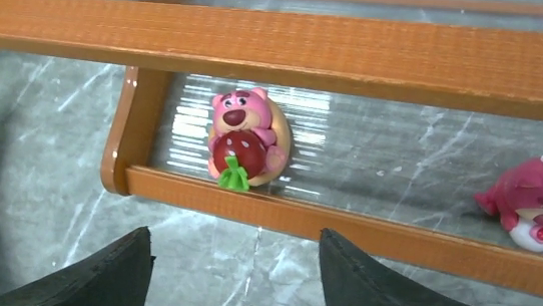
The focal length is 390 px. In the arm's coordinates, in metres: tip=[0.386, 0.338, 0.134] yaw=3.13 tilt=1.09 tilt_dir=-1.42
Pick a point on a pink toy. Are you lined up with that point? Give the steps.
Pink toy: pixel (524, 196)
Spot straight below the gripper: (293, 250)
Offset right in the image ≈ 0.121 m
Offset up in the image ≈ 0.023 m
Image right, in the arm's axes = (cos(yaw), sin(yaw)) = (cos(3.13), sin(3.13)) = (-1.000, 0.012)
Image up, in the arm's axes = (-sin(yaw), cos(yaw)) = (-0.012, -1.000)
Move = offset right × image right + offset up × image up = 0.121 × (-1.000, 0.012) + 0.023 × (-0.012, -1.000) = (-0.121, -0.022) m
Goal = tip + move = (0.386, 0.338) + (-0.121, -0.022) = (0.265, 0.316) m
Length of the move = √((-0.121)² + (-0.022)²) = 0.123 m
Lined up (within 0.02 m)? 0.123 ≥ 0.02, so no
